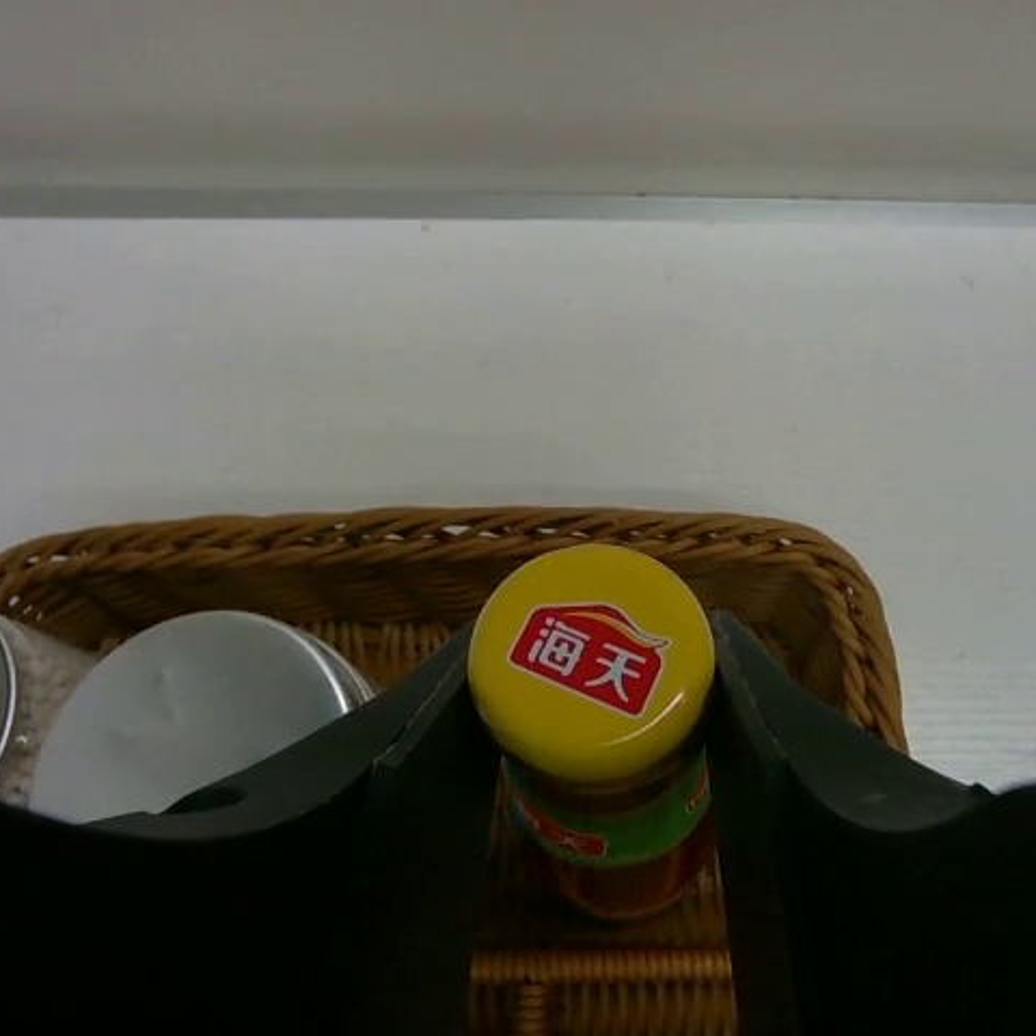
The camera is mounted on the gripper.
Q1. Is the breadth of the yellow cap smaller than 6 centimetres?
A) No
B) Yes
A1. B) Yes

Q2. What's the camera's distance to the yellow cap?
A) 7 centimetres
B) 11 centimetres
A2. B) 11 centimetres

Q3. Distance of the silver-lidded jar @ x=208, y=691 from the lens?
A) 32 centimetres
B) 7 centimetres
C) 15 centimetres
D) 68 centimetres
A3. C) 15 centimetres

